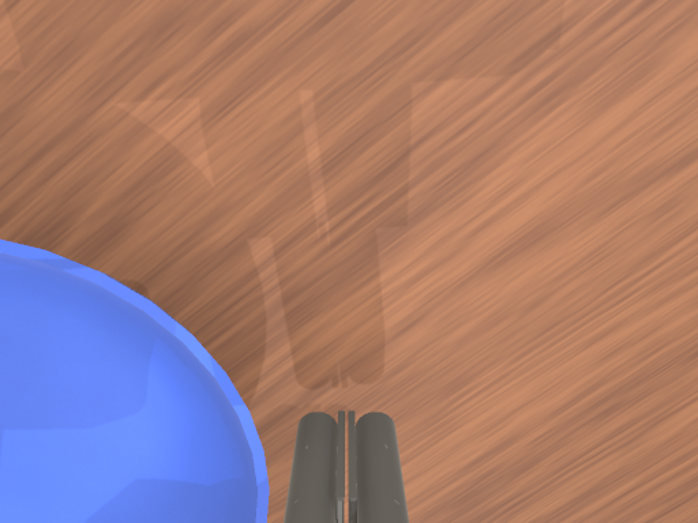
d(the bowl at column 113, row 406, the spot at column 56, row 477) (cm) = 3
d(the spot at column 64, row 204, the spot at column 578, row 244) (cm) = 15
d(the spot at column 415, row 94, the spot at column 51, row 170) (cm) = 10
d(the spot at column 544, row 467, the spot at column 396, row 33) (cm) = 15
